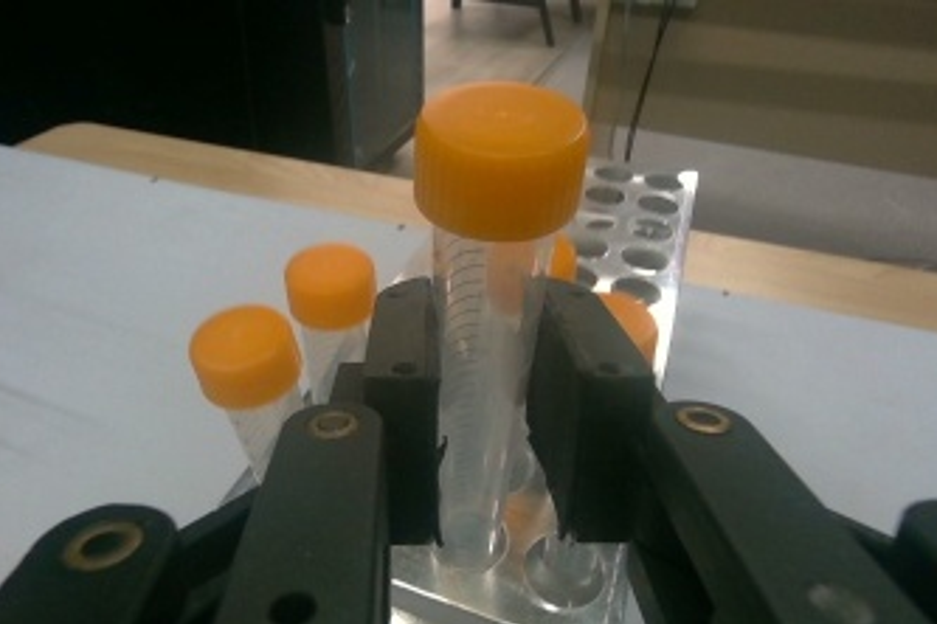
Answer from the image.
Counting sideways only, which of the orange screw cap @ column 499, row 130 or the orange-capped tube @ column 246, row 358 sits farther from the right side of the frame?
the orange-capped tube
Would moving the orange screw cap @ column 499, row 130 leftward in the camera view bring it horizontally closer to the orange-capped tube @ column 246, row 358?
yes
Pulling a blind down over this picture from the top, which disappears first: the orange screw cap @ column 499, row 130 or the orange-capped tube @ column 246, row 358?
the orange screw cap
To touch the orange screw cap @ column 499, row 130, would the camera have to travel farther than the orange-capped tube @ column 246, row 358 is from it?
no
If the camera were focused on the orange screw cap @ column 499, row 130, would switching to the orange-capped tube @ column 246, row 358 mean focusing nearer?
no
